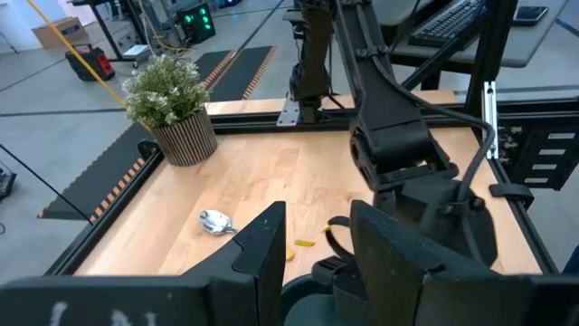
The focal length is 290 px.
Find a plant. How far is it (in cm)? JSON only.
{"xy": [167, 94], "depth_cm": 58.1}
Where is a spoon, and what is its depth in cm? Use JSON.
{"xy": [215, 222], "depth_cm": 52.0}
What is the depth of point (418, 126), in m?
0.29
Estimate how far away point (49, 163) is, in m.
2.47
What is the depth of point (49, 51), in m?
5.18
